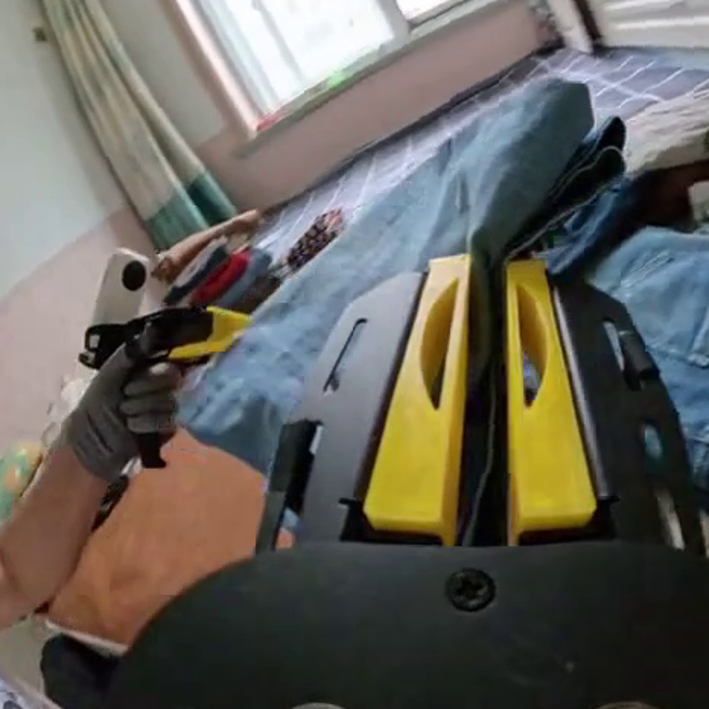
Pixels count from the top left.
From the camera, how far is the spot at pixel (x=534, y=28), in m?
I'd estimate 2.30 m.
From the camera, how far is the spot at pixel (x=533, y=17), in m?
I'd estimate 2.25 m.
From the camera, how far is the spot at pixel (x=333, y=105), in m?
I'd estimate 3.01 m.
From the camera, how far is the spot at pixel (x=317, y=49), in m?
I'd estimate 3.08 m.
From the camera, how far is the spot at pixel (x=201, y=277), in m?
I'd estimate 1.86 m.
From the camera, how far is the spot at pixel (x=241, y=139), in m?
I'd estimate 3.32 m.
depth from camera for the spot at pixel (x=346, y=14)
Give it in m.
Its depth is about 2.84 m.
Report the point-to-point distance between the spot at pixel (x=534, y=28) and the spot at pixel (x=317, y=49). Give it in m.
About 1.82 m apart.
